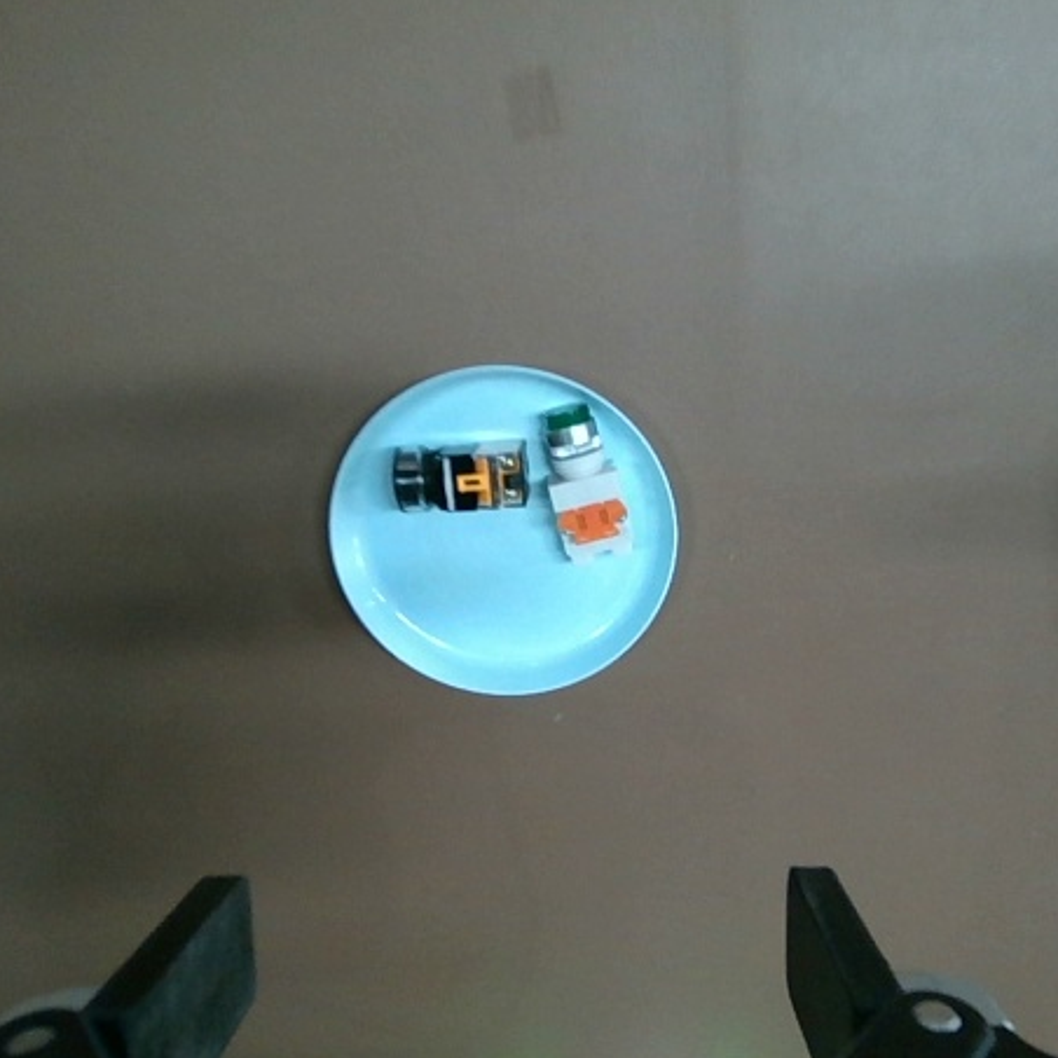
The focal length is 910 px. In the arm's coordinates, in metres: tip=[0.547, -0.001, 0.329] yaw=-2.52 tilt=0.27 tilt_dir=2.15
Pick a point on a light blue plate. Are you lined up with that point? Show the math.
Light blue plate: at (478, 598)
Going straight down, the gripper lands at: (567, 456)
Error right in the picture ≈ -0.053 m
Error up in the picture ≈ -0.085 m
Picture right, in the arm's axes = (cos(yaw), sin(yaw)) = (cos(-2.52), sin(-2.52)) = (-0.813, -0.582)
Picture up, in the arm's axes = (-sin(yaw), cos(yaw)) = (0.582, -0.813)
Move = error right × picture right + error up × picture up = -0.053 × (-0.813, -0.582) + (-0.085) × (0.582, -0.813) = (-0.006, 0.100) m
Target = tip + move = (0.547, -0.001) + (-0.006, 0.100) = (0.541, 0.099) m
Length of the move = √((-0.006)² + 0.100²) = 0.100 m
Lined up (within 0.02 m)? 0.100 ≥ 0.02, so no
